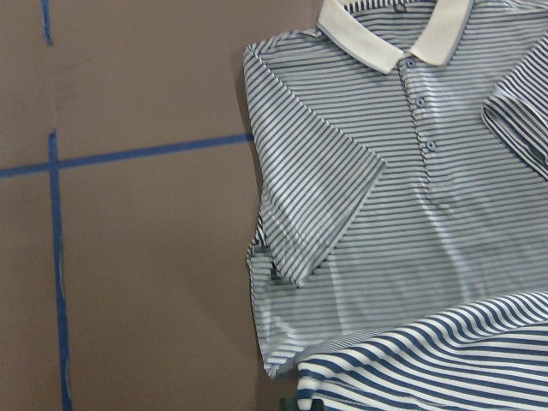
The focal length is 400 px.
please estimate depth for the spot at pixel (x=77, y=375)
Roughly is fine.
Approximately 39 centimetres.
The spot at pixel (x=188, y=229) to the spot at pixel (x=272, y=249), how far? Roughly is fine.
About 9 centimetres.
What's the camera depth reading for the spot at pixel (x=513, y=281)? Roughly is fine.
It's 42 centimetres away.
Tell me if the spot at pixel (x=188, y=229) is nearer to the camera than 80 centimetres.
Yes
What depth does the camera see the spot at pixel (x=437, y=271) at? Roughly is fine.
Roughly 42 centimetres.
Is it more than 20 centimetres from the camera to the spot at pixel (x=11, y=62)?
Yes
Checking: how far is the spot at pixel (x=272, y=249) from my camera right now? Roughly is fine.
Roughly 42 centimetres.
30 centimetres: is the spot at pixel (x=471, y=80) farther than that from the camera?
Yes
